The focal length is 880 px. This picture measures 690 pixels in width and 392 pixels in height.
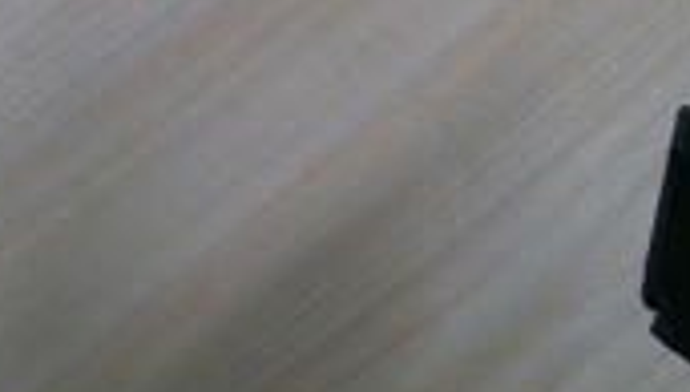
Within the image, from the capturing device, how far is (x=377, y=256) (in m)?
0.140

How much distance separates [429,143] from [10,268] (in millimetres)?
68

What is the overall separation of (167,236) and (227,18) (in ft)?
0.119

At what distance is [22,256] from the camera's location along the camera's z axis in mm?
129

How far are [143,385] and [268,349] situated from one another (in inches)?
0.76

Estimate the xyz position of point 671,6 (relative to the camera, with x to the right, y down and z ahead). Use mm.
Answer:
(52, -32, 155)

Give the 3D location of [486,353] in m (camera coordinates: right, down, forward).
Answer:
(0.020, 0.023, 0.142)

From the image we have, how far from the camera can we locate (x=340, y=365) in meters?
0.137

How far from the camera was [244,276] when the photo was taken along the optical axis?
0.136 meters

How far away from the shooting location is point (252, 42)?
140 mm

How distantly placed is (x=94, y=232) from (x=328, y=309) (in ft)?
0.122

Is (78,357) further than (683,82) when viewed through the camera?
No

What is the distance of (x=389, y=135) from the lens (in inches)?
5.62

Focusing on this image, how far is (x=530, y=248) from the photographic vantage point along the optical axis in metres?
0.145

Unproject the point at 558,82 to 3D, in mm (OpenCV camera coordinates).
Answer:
(33, -18, 150)

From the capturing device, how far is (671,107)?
15.3 cm

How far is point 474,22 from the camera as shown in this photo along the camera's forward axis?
148mm
